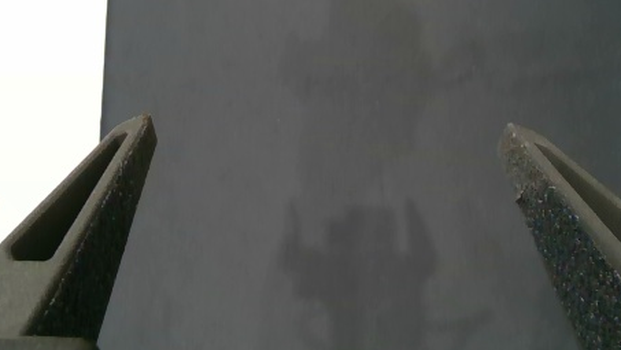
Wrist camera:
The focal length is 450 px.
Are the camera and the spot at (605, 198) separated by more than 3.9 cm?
Yes
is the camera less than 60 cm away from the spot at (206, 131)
Yes
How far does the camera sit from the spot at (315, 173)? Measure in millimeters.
420
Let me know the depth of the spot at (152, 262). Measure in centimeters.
43.7
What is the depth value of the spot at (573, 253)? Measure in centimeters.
9.4
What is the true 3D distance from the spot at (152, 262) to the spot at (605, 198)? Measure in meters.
0.412
